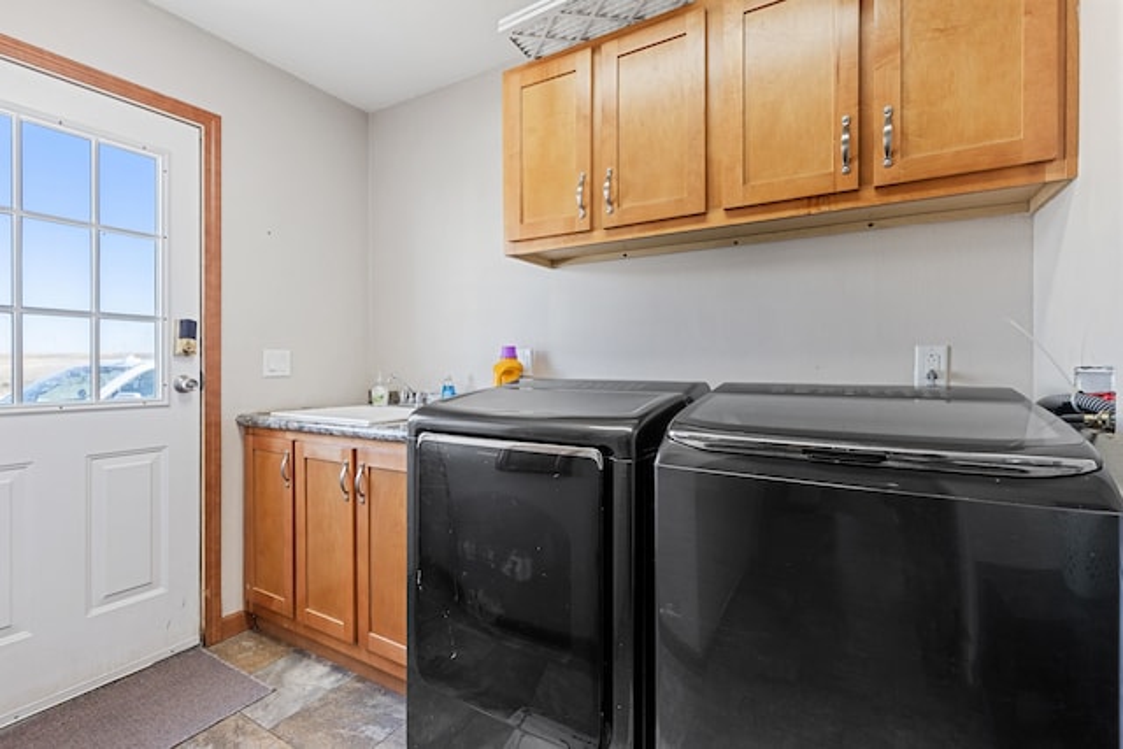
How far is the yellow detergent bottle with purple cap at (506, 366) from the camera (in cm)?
218.2
